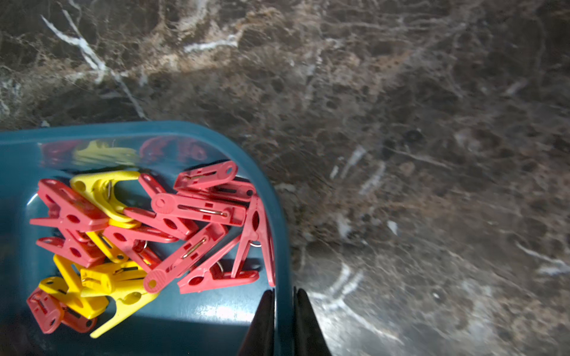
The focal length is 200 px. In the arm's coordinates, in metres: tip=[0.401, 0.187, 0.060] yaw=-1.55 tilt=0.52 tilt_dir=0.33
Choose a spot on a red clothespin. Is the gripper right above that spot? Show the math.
Red clothespin: at (256, 229)
Going straight down, the gripper lands at: (283, 296)
Offset right in the picture ~ -0.024 m
Offset up in the picture ~ 0.023 m
Picture right, in the arm's axes = (cos(yaw), sin(yaw)) = (cos(-1.55), sin(-1.55)) = (0.021, -1.000)
Picture up, in the arm's axes = (-sin(yaw), cos(yaw)) = (1.000, 0.021)
Move = offset right * picture right + offset up * picture up = -0.024 * (0.021, -1.000) + 0.023 * (1.000, 0.021) = (0.022, 0.024) m
Target = tip + move = (0.401, 0.187) + (0.022, 0.024) = (0.423, 0.211) m
Length of the move = sqrt(0.022**2 + 0.024**2) = 0.033 m
Lined up (within 0.02 m)? 0.033 >= 0.02, so no
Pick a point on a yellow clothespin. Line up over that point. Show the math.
Yellow clothespin: at (66, 287)
Going straight down, the gripper lands at: (283, 296)
Offset right in the picture ~ -0.180 m
Offset up in the picture ~ -0.026 m, after correcting for the viewing angle (in raw pixels, the point is above the landing spot)
Picture right, in the arm's axes = (cos(yaw), sin(yaw)) = (cos(-1.55), sin(-1.55)) = (0.021, -1.000)
Picture up, in the arm's axes = (-sin(yaw), cos(yaw)) = (1.000, 0.021)
Move = offset right * picture right + offset up * picture up = -0.180 * (0.021, -1.000) + (-0.026) * (1.000, 0.021) = (-0.030, 0.179) m
Target = tip + move = (0.401, 0.187) + (-0.030, 0.179) = (0.371, 0.366) m
Length of the move = sqrt((-0.030)**2 + 0.179**2) = 0.181 m
Lined up to begin with (within 0.02 m)? 0.181 >= 0.02, so no
